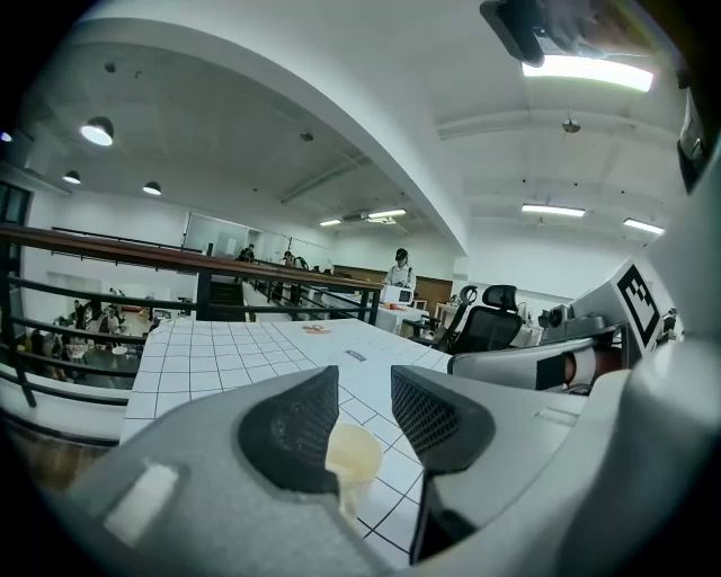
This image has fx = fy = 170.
[request] How far from the camera would you say the surface at [366, 405] is?
Options: 0.16 m | 0.04 m | 0.32 m | 0.08 m
[reply] 0.32 m
[request] For this image, determine the depth of the surface at [366, 379].
Options: 0.27 m | 1.07 m | 0.42 m | 0.67 m
[reply] 0.42 m
[request] depth from camera for the surface at [327, 176]
Options: 0.92 m | 3.17 m | 0.49 m | 1.70 m
[reply] 3.17 m
[request] Tell me how far it is between the surface at [366, 405] and the surface at [266, 193].
Options: 5.51 m | 3.90 m
[reply] 5.51 m
[request] Okay, the surface at [285, 207] versus the surface at [241, 267]: which one's closer to the camera?
Options: the surface at [241, 267] | the surface at [285, 207]
[reply] the surface at [241, 267]
[request] What distance is the surface at [266, 193] from the camera at?
Options: 2.38 m | 4.23 m
[reply] 4.23 m
